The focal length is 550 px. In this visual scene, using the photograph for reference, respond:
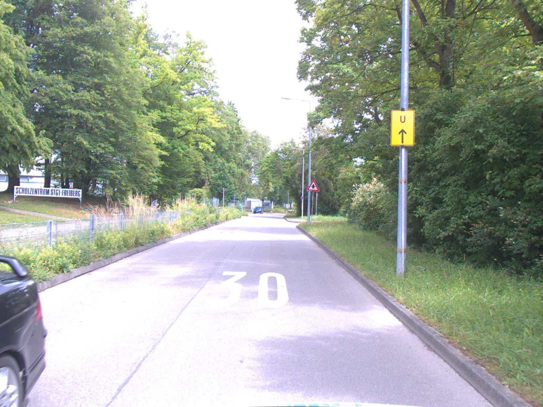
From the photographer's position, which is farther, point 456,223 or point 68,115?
point 68,115

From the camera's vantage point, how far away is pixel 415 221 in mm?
14346

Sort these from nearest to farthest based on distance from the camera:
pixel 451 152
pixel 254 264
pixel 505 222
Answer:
pixel 505 222
pixel 451 152
pixel 254 264

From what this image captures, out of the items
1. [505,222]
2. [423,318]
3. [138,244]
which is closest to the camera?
[423,318]

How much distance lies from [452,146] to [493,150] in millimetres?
1494

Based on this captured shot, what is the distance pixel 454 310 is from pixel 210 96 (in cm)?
5558

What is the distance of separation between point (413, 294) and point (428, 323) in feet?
4.25

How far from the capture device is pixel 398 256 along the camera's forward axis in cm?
1239

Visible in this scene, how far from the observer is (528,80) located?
25.2 ft

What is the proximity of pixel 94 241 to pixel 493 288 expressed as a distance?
28.6 feet

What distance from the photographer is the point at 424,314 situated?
675 centimetres

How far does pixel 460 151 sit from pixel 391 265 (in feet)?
8.42

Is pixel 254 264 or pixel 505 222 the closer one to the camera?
pixel 505 222

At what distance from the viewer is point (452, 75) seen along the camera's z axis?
50.0ft

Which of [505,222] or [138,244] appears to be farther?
[138,244]

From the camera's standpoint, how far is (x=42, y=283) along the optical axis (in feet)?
13.1

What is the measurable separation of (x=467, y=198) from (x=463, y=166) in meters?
0.61

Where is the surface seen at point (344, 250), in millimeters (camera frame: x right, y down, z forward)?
(1937, 1178, 14479)

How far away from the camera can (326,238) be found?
19176 mm

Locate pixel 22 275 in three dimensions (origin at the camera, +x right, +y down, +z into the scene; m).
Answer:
(-1.69, 0.47, 3.79)

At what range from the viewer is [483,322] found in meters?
5.72

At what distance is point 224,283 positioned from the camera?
10.2 metres

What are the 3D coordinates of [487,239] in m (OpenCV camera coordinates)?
(3.89, 0.62, 9.75)
